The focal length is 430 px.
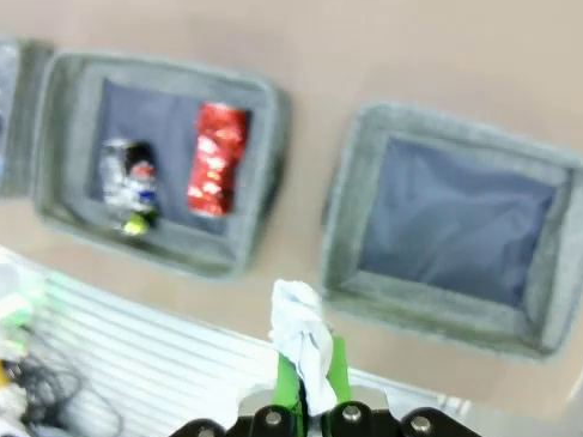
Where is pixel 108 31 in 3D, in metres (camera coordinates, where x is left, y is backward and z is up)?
(0.242, -0.515, 0.252)

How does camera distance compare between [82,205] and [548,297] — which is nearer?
[548,297]

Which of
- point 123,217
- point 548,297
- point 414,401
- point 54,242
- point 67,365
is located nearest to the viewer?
point 548,297

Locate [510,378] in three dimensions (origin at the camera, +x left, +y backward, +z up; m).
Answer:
(-0.293, -0.507, -0.210)

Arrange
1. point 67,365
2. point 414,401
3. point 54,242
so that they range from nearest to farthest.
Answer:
point 54,242 < point 414,401 < point 67,365

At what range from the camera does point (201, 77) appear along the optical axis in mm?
487

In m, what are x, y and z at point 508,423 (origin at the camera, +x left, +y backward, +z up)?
(-0.837, -1.413, -0.773)

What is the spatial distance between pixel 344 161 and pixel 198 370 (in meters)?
0.501

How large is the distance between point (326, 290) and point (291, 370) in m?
0.339

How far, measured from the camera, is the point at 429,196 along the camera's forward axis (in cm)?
48.2

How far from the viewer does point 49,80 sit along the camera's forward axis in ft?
1.477

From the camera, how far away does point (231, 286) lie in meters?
0.546

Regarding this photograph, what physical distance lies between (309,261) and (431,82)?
0.837ft

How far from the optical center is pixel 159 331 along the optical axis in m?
0.736

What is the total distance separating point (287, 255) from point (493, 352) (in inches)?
10.36

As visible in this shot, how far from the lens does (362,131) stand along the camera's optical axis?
43.5cm

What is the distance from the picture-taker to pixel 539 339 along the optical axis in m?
0.430

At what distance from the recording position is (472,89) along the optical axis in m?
0.458

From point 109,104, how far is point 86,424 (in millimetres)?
686

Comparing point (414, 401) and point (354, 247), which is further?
point (414, 401)

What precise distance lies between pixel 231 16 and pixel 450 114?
11.05 inches

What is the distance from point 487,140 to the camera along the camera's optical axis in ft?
1.340

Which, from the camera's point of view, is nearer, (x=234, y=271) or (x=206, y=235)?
(x=234, y=271)
